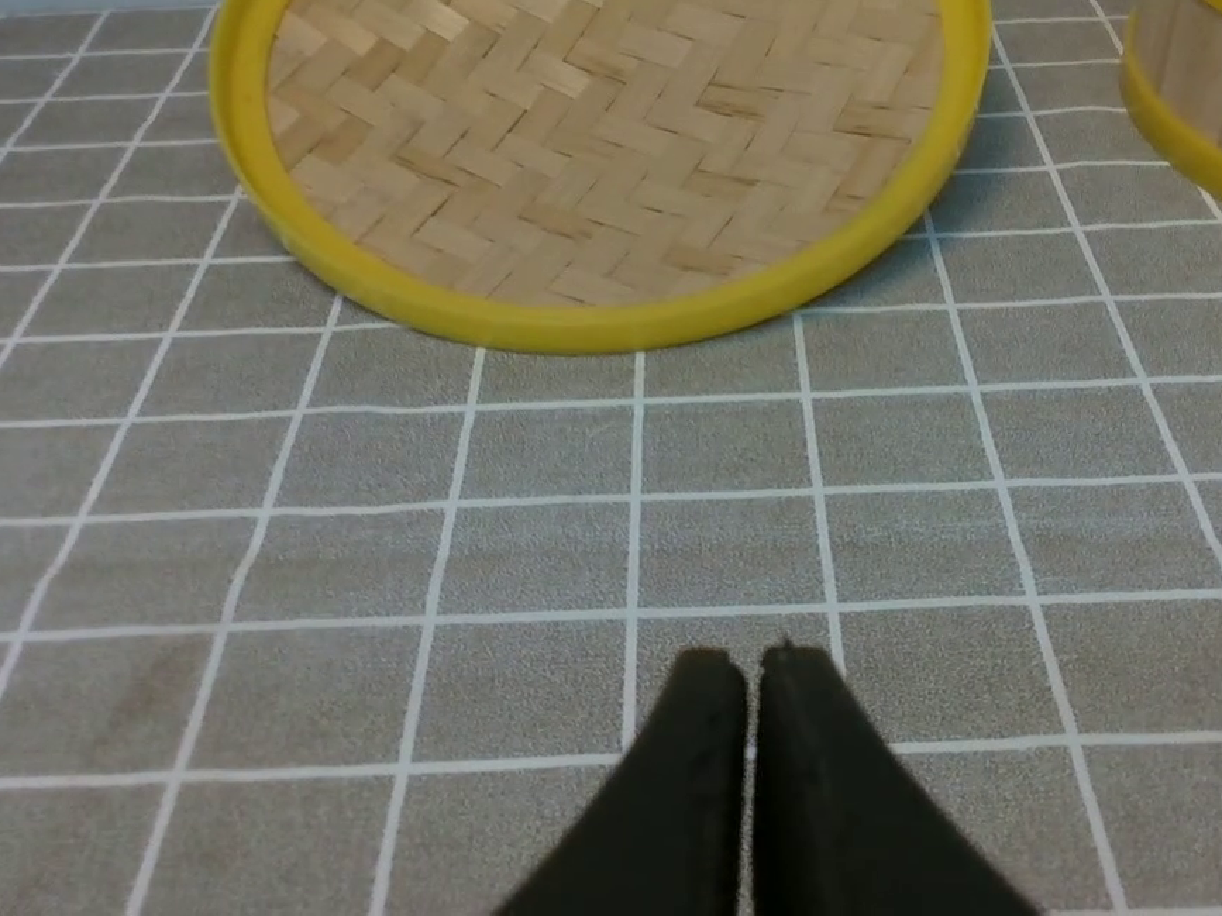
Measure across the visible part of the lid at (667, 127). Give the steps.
Physical span ≈ 23.9 cm
Opposite edges: (216, 127), (970, 127)
Span in pixels = 970 − 216 = 754 px
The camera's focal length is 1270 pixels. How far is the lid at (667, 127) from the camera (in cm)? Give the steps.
Distance = focal length × physical span ÷ span in pixels = 1270 × 23.9 ÷ 754 = 40.3 cm
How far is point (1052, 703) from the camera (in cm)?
27.8
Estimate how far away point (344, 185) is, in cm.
41.1
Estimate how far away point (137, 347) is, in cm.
38.0
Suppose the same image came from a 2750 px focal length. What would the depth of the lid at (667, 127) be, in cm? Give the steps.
Distance = focal length × physical span ÷ span in pixels = 2750 × 23.9 ÷ 754 = 87.2 cm
